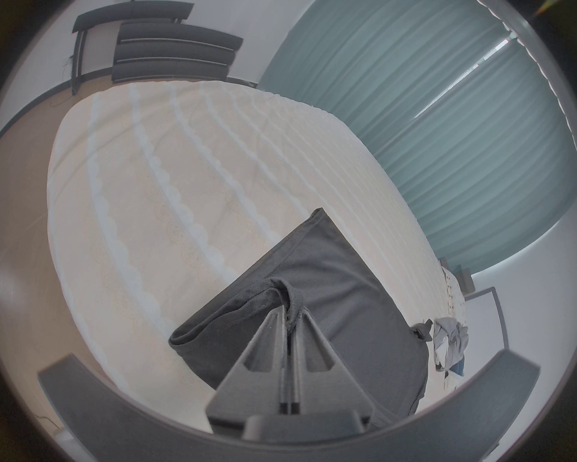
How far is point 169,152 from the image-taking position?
0.165m

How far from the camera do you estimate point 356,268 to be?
26.2 cm

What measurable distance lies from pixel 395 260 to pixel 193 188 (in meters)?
0.512

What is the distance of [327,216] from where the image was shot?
0.923 ft

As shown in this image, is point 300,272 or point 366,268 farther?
point 366,268

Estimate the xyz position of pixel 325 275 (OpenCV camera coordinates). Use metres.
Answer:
(0.054, 0.063, 0.217)

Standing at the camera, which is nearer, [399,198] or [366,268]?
[366,268]

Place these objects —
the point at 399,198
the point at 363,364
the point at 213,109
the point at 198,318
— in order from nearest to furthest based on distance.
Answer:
the point at 198,318 < the point at 363,364 < the point at 213,109 < the point at 399,198

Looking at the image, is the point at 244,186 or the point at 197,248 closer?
the point at 197,248

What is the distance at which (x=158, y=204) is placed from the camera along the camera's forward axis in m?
0.135

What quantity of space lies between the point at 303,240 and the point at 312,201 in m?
0.095

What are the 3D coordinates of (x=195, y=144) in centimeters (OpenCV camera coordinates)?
(-13.8, -13.2, 19.6)

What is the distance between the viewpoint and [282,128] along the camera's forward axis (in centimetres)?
37.5

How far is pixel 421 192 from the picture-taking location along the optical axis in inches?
44.33

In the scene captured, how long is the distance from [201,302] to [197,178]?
147 millimetres

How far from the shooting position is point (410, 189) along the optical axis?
1175 millimetres

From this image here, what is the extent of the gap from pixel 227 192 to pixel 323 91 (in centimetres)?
175.3

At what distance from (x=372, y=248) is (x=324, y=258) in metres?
0.183

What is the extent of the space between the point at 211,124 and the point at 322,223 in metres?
0.273

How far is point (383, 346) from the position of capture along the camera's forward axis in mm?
210

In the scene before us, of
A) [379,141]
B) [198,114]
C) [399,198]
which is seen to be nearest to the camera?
[198,114]

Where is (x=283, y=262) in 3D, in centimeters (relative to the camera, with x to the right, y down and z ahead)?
(-0.5, 3.8, 19.0)

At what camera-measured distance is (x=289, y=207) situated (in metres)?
0.245
